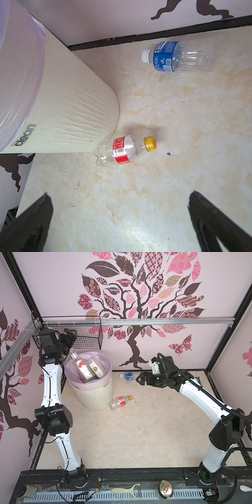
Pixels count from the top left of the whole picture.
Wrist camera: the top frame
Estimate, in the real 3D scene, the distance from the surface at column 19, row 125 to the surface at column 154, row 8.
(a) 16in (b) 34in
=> a
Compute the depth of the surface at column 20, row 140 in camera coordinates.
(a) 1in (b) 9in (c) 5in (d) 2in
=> b
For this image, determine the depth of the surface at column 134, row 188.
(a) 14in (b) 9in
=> a
